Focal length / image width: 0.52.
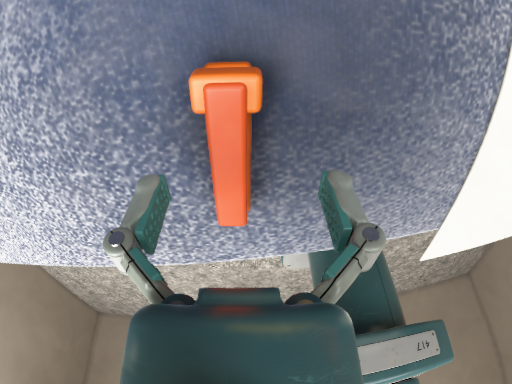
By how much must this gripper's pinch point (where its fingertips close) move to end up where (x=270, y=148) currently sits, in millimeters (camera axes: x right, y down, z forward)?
(14, -20, 25)

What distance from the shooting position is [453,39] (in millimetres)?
95

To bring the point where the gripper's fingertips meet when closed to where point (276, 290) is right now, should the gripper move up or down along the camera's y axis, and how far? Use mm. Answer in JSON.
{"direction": "down", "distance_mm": 29}

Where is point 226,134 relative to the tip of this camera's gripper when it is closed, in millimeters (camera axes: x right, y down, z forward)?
(-7, -21, -8)

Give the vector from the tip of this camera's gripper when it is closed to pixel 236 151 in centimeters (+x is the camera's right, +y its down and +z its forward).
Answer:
(-0.3, -1.4, -0.1)

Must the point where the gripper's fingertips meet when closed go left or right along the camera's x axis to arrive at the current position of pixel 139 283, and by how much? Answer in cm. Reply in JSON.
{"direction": "left", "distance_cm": 3.2}

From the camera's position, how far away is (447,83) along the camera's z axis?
4.46 inches

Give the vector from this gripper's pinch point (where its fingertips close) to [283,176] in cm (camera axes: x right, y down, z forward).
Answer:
(2.2, -0.5, 3.9)

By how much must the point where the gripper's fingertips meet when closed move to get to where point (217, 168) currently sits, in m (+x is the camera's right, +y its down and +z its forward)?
(-0.013, -0.007, 0.005)

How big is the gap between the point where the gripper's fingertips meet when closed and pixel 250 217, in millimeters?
68

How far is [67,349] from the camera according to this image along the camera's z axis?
1.723 meters

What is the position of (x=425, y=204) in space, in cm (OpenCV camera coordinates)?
(13.7, 1.0, 18.2)

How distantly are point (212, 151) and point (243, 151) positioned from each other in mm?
14

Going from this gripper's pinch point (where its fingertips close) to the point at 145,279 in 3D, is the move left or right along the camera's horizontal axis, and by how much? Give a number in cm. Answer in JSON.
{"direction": "left", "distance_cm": 2.9}

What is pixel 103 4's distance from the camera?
84 millimetres

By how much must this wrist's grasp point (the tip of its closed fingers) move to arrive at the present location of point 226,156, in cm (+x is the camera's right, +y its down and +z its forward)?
(-0.8, -1.2, 0.0)

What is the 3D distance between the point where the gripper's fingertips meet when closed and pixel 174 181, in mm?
60

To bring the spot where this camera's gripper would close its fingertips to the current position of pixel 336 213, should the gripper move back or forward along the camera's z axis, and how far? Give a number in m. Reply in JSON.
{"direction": "back", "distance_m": 0.022}

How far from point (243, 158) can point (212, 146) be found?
16mm

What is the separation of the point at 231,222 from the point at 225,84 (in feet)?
0.276
